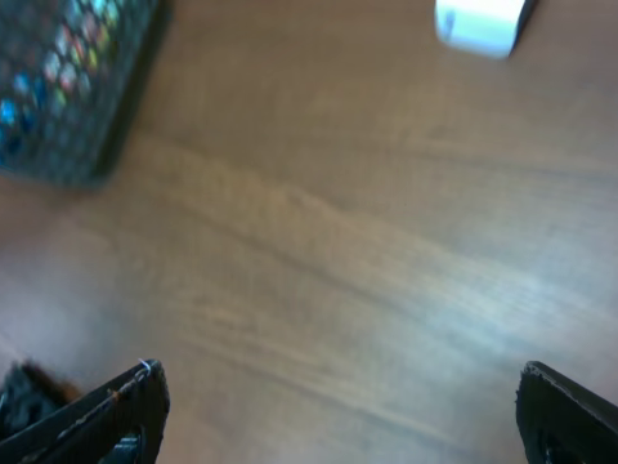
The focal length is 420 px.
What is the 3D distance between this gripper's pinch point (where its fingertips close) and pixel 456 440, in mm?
342

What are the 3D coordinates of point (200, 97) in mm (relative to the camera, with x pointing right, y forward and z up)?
(-156, 616, 195)

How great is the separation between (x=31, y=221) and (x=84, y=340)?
0.813 ft

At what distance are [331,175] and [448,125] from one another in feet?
0.471

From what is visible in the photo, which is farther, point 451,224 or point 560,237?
point 451,224

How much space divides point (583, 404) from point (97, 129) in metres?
0.648

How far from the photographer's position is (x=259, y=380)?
46.7cm

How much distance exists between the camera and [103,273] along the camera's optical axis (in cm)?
60.9

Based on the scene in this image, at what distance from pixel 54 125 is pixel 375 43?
1.350ft

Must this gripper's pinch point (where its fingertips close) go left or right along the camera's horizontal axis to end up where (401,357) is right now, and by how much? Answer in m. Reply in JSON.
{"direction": "right", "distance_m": 0.085}

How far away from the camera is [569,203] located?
0.378m

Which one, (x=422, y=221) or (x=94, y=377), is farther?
(x=94, y=377)

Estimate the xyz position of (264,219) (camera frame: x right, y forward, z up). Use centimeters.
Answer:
(-5.3, 51.7, 1.5)

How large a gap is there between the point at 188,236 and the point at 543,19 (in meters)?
0.492

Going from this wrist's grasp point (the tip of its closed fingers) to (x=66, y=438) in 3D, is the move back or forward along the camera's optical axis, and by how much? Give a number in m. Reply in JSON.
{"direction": "back", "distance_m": 0.030}

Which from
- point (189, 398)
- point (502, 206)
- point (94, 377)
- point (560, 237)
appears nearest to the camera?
point (560, 237)

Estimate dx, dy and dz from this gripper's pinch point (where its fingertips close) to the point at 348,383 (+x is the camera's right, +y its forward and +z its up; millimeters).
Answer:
(34, 331, -120)

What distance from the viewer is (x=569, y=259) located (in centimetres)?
36.7

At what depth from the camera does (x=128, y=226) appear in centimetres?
61.2

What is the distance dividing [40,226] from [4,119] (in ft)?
0.827

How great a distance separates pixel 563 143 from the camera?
0.393m

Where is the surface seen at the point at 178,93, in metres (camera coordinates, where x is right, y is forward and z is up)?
(-0.194, 0.637, 0.207)

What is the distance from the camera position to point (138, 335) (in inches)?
21.82

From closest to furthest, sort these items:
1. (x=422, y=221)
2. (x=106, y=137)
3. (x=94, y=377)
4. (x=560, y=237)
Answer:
(x=560, y=237)
(x=422, y=221)
(x=94, y=377)
(x=106, y=137)

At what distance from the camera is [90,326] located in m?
0.592

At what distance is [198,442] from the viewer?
1.574ft

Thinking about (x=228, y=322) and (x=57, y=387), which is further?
(x=57, y=387)
